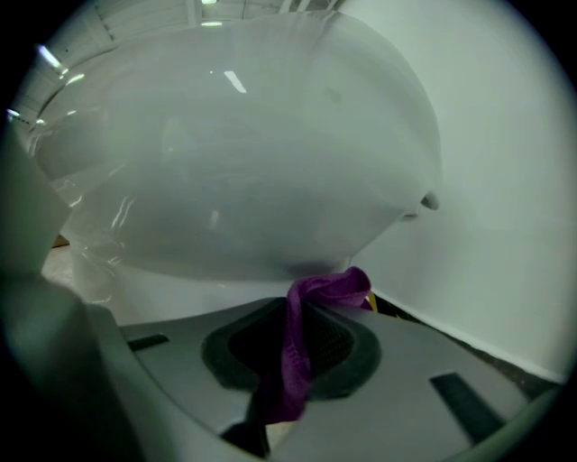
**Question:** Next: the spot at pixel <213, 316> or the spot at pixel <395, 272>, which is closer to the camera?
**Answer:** Should be the spot at pixel <213, 316>.

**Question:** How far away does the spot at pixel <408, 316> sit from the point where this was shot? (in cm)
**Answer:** The spot at pixel <408, 316> sits about 23.0 centimeters away.

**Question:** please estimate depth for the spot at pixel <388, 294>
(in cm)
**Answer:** 29.6 centimeters from the camera.

